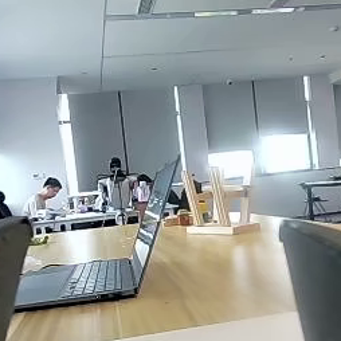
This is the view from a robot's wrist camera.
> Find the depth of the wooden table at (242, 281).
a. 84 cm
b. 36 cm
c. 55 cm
c
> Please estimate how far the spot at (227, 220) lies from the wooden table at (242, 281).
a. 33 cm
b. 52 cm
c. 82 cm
b
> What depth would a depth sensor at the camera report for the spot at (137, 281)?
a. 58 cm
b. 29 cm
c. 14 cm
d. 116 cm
a
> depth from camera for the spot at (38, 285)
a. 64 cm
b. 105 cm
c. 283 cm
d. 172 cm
a
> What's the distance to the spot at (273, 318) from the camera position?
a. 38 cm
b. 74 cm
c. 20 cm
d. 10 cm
a
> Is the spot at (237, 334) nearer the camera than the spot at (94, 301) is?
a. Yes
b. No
a
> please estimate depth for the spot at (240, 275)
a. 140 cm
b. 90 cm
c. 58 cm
c
